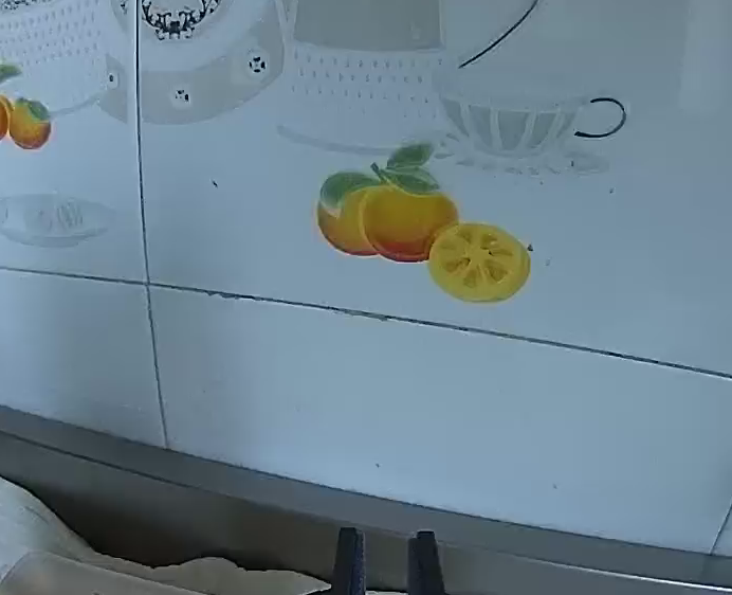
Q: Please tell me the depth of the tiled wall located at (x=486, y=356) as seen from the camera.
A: About 308 millimeters.
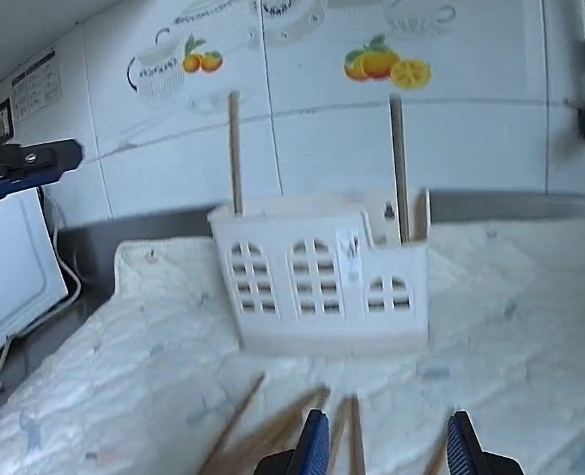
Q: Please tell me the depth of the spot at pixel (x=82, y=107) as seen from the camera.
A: About 634 millimeters.
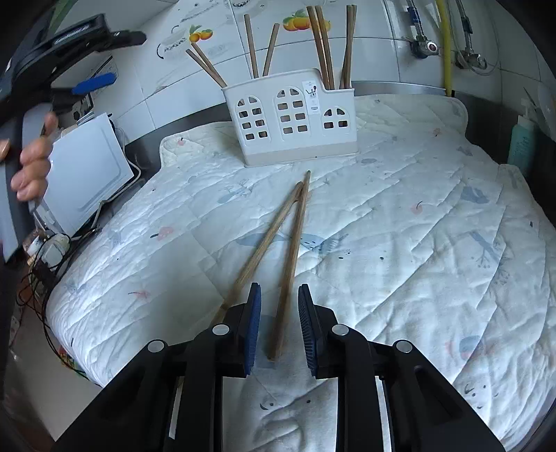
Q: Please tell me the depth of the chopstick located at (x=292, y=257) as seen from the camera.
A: About 169 millimeters.
